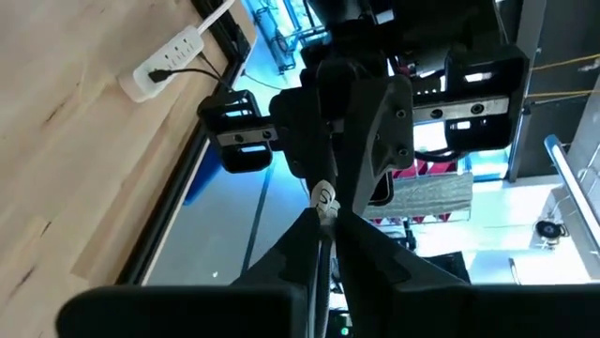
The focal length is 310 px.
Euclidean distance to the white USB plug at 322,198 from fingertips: 0.8 cm
